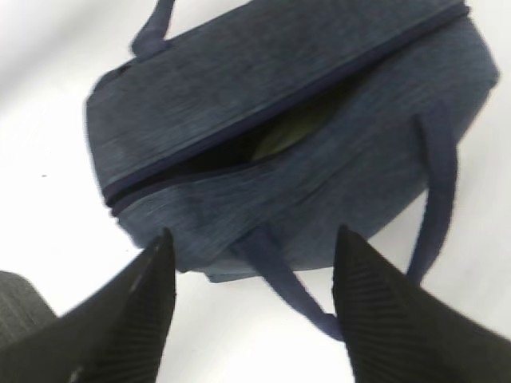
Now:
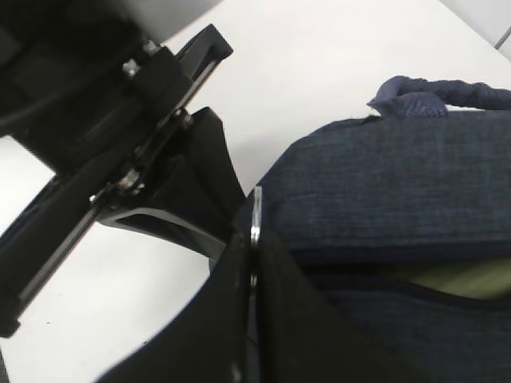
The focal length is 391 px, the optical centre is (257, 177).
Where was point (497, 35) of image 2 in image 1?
out of view
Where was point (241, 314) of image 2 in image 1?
on the gripper
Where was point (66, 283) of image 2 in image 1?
[49, 239]
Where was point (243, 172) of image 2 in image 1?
hidden
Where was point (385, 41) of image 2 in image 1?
out of view
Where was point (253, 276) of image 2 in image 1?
on the gripper
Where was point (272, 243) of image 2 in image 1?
on the gripper
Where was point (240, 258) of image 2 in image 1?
on the gripper
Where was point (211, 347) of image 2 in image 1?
on the gripper
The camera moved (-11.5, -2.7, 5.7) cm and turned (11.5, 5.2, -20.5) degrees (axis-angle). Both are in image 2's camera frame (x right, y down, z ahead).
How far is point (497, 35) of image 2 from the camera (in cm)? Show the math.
Match in image 1: out of view, so can't triangulate
Depth ≈ 53.6 cm
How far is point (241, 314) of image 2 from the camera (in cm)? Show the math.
Match in image 1: it moves with the camera, so can't triangulate
Depth ≈ 7.7 cm
